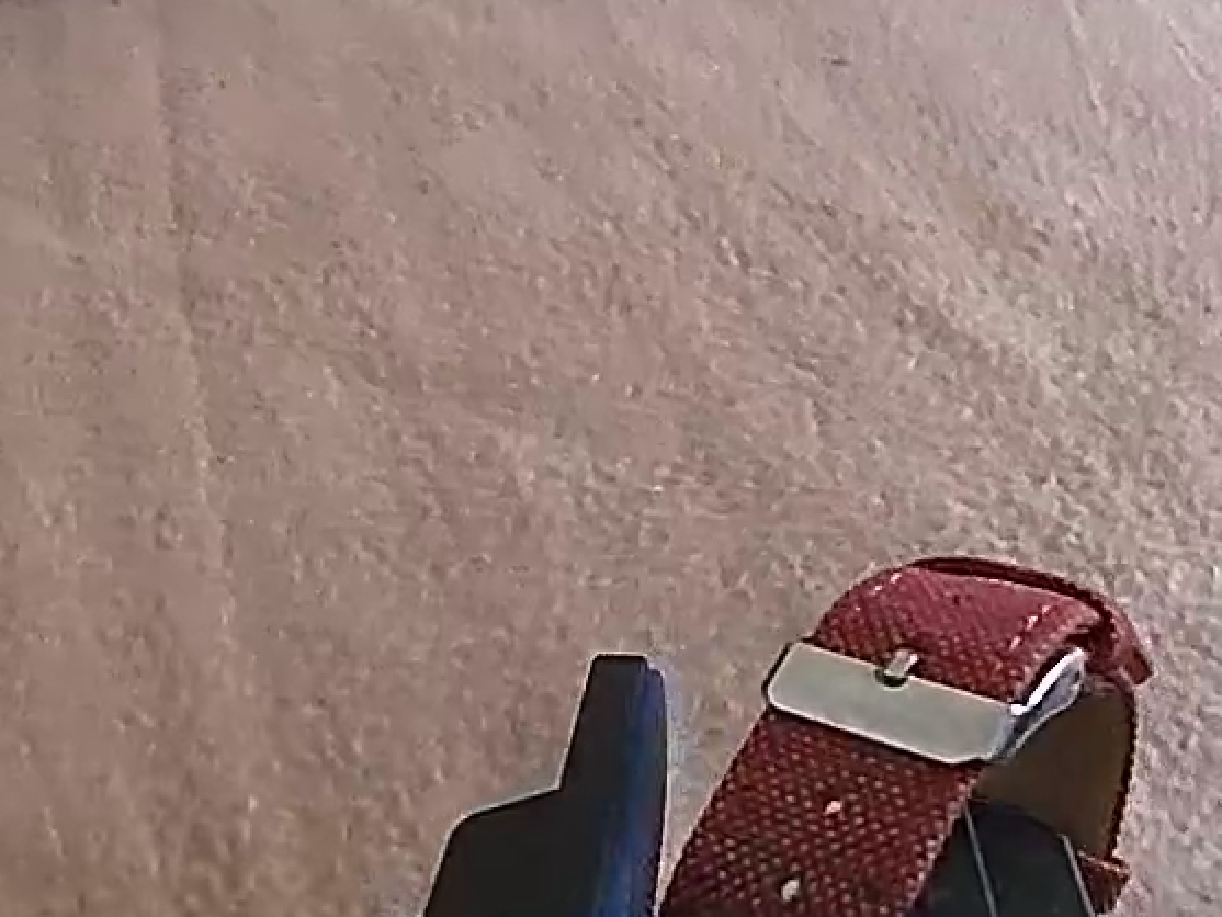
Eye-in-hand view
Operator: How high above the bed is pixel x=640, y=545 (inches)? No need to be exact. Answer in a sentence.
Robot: Pixel x=640, y=545 is 0 inches above the bed.
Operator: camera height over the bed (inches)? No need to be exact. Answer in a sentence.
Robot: The lens's height over the bed is 6 inches.
